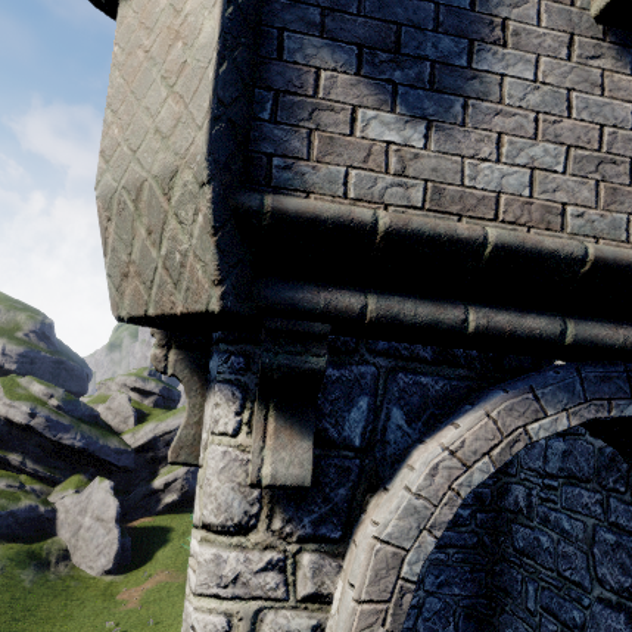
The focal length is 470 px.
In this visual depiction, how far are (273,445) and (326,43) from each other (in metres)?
1.96

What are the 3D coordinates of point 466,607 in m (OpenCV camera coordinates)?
(2.17, 4.21, 6.27)

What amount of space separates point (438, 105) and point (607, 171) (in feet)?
3.14

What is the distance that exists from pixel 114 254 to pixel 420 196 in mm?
1579

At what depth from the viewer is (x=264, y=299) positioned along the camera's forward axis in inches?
87.2

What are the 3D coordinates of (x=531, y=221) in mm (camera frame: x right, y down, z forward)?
(1078, -457, 2388)

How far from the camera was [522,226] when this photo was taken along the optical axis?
7.80ft

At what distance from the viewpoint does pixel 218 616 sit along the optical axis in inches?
91.4

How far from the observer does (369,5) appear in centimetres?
246

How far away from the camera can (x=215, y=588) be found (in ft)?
7.73

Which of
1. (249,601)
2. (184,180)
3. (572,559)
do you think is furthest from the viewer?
(572,559)

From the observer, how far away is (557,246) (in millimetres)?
2315

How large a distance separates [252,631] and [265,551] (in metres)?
0.42

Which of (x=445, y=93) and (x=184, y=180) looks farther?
(x=445, y=93)

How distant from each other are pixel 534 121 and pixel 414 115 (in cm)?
63

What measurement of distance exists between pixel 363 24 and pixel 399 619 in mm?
2930

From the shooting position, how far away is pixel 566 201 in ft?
7.99

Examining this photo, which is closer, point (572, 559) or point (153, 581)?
point (572, 559)

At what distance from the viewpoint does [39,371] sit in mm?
71298

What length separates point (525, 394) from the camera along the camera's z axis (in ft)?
8.10

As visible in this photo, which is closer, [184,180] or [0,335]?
[184,180]

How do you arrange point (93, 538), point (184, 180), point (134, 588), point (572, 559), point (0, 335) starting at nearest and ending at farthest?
1. point (184, 180)
2. point (572, 559)
3. point (134, 588)
4. point (93, 538)
5. point (0, 335)

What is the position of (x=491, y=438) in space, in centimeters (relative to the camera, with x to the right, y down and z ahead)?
(93, 65, 240)
